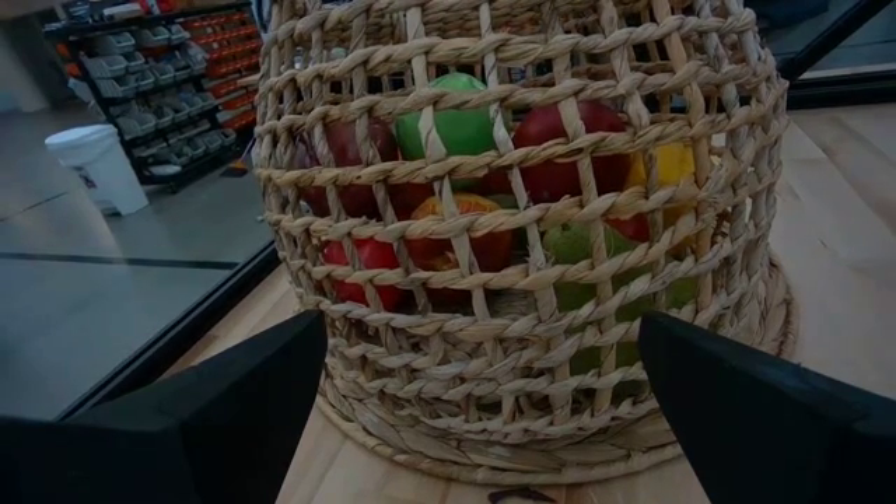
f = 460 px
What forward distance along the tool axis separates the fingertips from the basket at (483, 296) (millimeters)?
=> 73
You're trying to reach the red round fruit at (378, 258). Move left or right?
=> left
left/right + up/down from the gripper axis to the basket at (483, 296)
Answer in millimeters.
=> right: 3 / down: 23
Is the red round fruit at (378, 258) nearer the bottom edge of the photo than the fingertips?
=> no
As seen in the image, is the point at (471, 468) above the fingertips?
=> no
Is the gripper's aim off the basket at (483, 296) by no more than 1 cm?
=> no
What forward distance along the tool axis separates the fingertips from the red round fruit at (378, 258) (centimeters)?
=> 9.6
